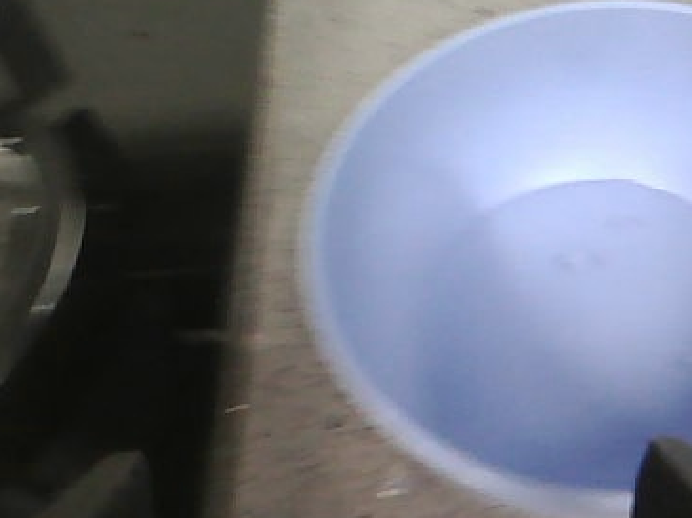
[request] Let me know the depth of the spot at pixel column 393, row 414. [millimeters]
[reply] Approximately 211 mm.
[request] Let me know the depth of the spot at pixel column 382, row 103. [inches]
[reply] Approximately 10.5 in.
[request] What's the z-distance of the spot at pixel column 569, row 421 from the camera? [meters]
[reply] Approximately 0.274 m.
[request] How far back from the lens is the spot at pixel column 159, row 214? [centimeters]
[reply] Approximately 34.9 cm.
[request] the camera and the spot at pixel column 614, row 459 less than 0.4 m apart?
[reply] Yes.
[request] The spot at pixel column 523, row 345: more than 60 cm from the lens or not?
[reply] No.
